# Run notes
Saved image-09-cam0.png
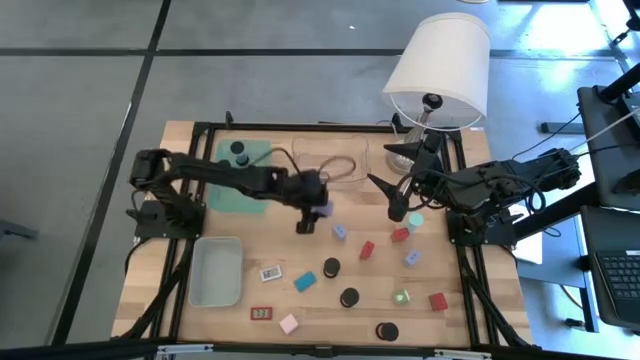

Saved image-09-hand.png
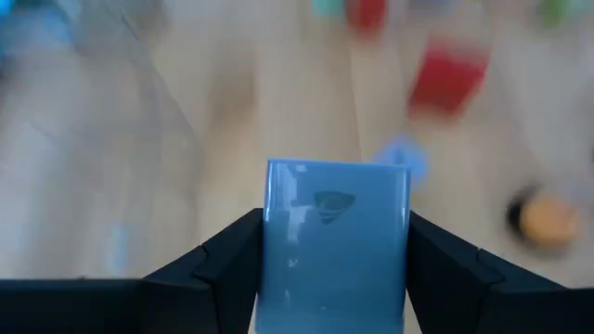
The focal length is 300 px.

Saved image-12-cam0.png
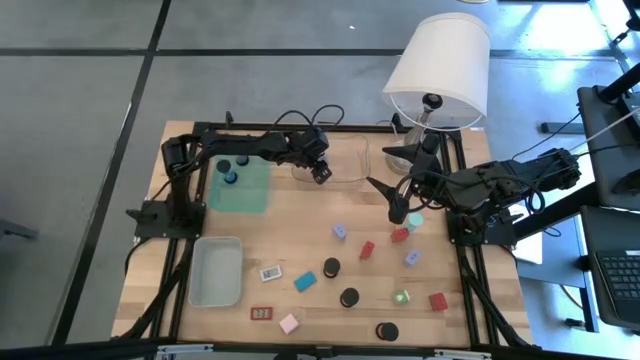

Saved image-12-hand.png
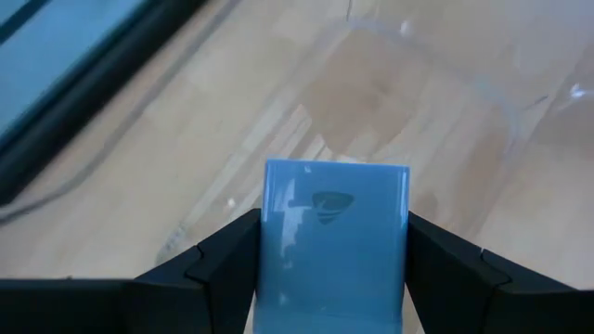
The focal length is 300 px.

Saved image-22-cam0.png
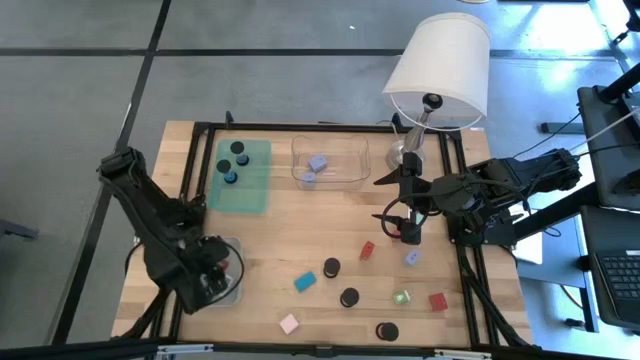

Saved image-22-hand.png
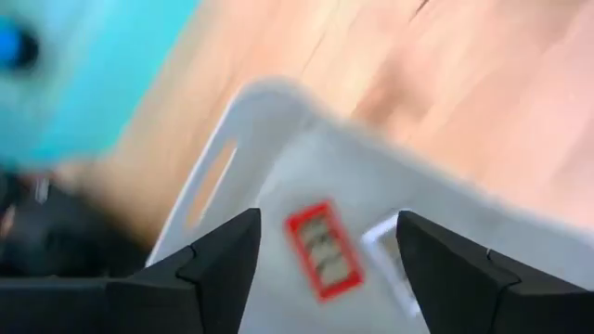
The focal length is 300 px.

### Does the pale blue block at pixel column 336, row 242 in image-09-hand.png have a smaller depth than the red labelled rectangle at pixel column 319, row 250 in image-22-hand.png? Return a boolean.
true

